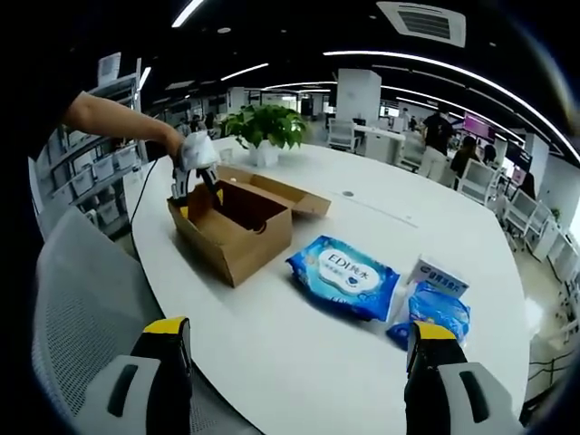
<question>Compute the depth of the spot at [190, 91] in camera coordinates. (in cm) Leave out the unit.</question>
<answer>403.9</answer>
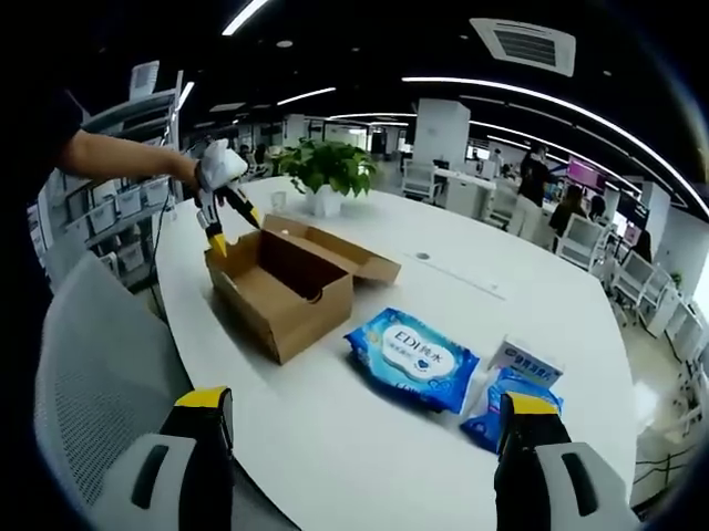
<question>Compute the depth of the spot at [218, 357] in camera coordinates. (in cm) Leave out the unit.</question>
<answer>30.2</answer>
